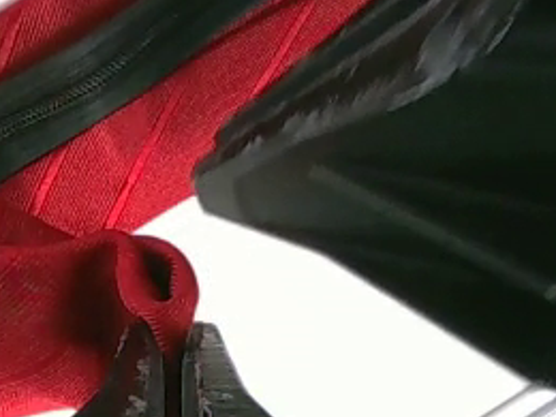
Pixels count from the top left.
Could you estimate how far the spot at pixel (35, 84) is from the camera? Reply in plain English. Roughly 164 millimeters from the viewpoint.
Could you estimate how far the spot at pixel (26, 191) is from the camera? Reply in plain English. Roughly 173 millimeters from the viewpoint.
Could you estimate how far the spot at pixel (122, 358) is from the camera? Reply in plain English. Roughly 122 millimeters from the viewpoint.
Could you estimate how far the spot at pixel (407, 313) is from the camera? Reply in plain English. Roughly 261 millimeters from the viewpoint.
Could you estimate how far the spot at pixel (388, 88) is from the camera? Reply in plain English. Roughly 132 millimeters from the viewpoint.
